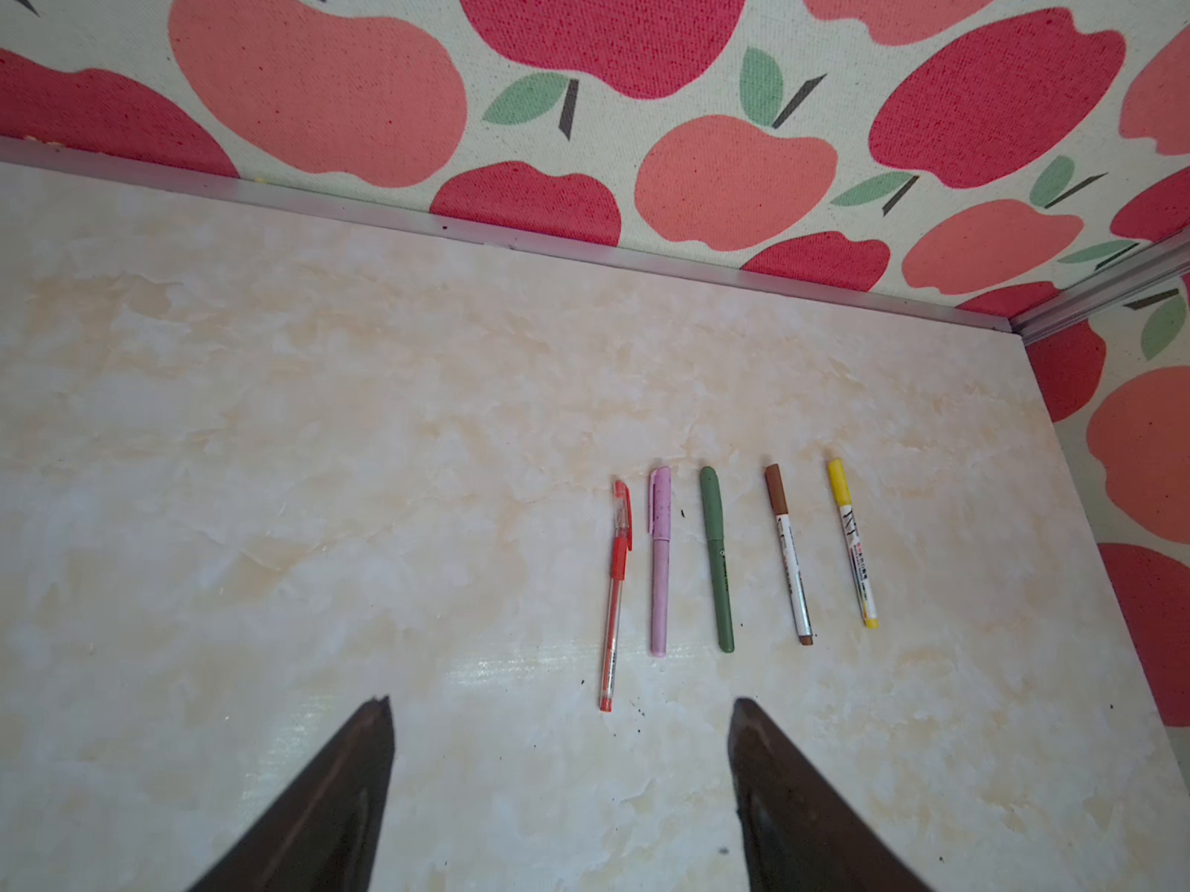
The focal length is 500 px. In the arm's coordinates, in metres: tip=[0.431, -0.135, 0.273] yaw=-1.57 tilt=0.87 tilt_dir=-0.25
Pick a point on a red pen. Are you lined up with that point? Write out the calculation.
Red pen: at (623, 493)
Going straight down, the gripper lands at: (440, 669)
Offset right in the image ≈ 0.134 m
Offset up in the image ≈ 0.120 m
Image right, in the arm's axes = (cos(yaw), sin(yaw)) = (cos(-1.57), sin(-1.57)) = (0.001, -1.000)
Image up, in the arm's axes = (-sin(yaw), cos(yaw)) = (1.000, 0.001)
Move = offset right * image right + offset up * image up = 0.134 * (0.001, -1.000) + 0.120 * (1.000, 0.001) = (0.120, -0.134) m
New position = tip + move = (0.431, -0.135) + (0.120, -0.134) = (0.551, -0.269) m
Distance to move = sqrt(0.120^2 + (-0.134)^2) = 0.180 m
Lined up (within 0.02 m)? 0.180 >= 0.02, so no
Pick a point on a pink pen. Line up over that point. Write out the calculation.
Pink pen: at (663, 472)
Going straight down, the gripper lands at: (440, 669)
Offset right in the image ≈ 0.167 m
Offset up in the image ≈ 0.137 m
Image right, in the arm's axes = (cos(yaw), sin(yaw)) = (cos(-1.57), sin(-1.57)) = (0.001, -1.000)
Image up, in the arm's axes = (-sin(yaw), cos(yaw)) = (1.000, 0.001)
Move = offset right * image right + offset up * image up = 0.167 * (0.001, -1.000) + 0.137 * (1.000, 0.001) = (0.137, -0.167) m
New position = tip + move = (0.431, -0.135) + (0.137, -0.167) = (0.568, -0.302) m
Distance to move = sqrt(0.137^2 + (-0.167)^2) = 0.216 m
Lined up before the move (within 0.02 m)? 0.216 >= 0.02, so no
